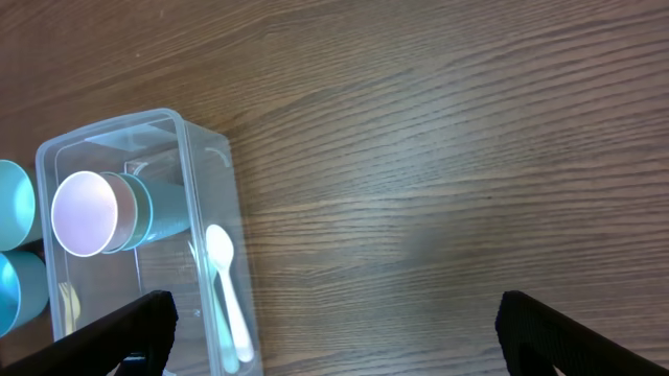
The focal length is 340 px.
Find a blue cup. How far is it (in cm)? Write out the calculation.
Position in the image: (24, 291)
Edges: (24, 252), (24, 323)
Size in the image = 323 - 252 = 71 px
Real size ≈ 9.3 cm
Depth = focal length * real size / size in the image = 340 * 9.3 / 71 = 44.5 cm
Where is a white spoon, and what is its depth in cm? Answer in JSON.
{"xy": [220, 243], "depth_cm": 40.1}
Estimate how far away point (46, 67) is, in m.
0.49
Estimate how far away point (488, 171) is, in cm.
32.1
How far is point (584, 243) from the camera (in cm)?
29.8
